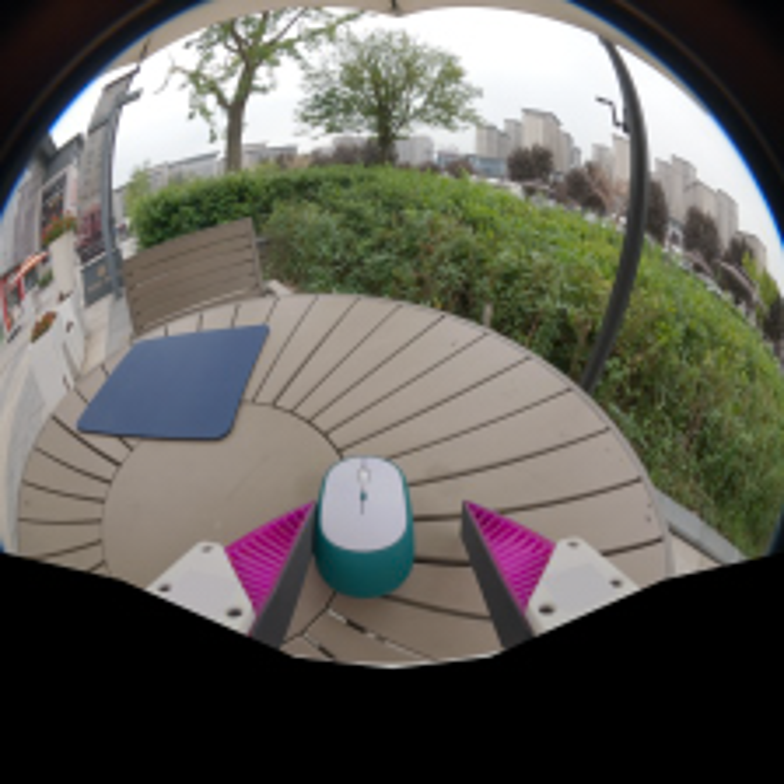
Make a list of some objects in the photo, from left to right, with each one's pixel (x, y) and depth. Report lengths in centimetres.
1. brown wooden chair: [183, 274], 71.5 cm
2. blue mouse pad: [190, 383], 29.2 cm

